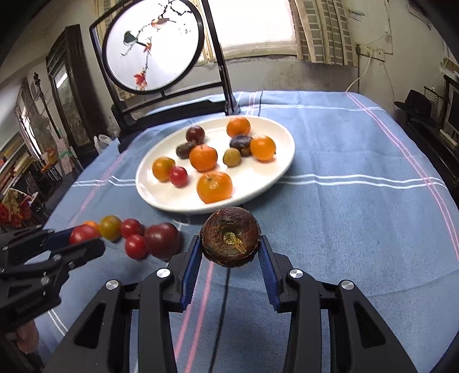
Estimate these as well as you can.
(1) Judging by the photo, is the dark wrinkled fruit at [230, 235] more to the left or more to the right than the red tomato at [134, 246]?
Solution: right
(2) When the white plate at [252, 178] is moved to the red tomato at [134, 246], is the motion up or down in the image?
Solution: down
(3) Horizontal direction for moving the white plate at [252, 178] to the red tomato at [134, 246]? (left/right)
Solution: left
